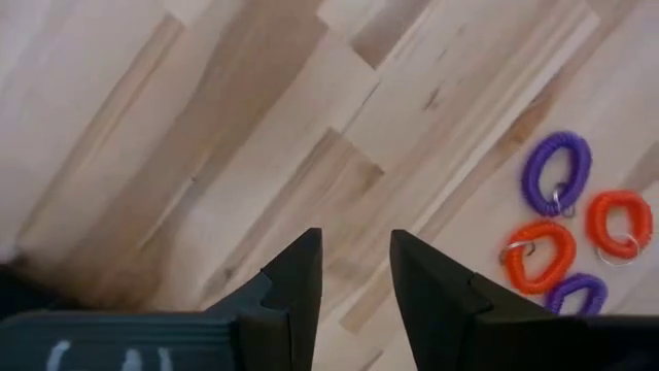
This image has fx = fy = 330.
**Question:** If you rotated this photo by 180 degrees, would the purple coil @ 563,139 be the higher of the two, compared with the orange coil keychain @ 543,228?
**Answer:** No.

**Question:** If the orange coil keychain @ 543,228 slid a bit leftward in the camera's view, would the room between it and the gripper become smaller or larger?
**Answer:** Smaller.

